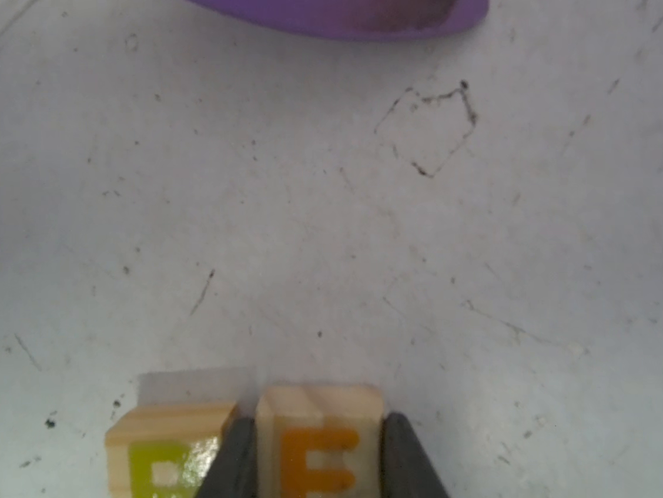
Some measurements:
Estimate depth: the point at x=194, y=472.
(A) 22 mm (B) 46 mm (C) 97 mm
C

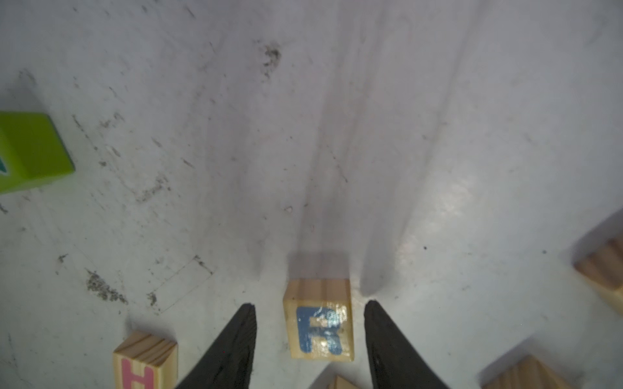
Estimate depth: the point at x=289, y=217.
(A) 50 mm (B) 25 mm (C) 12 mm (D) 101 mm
D

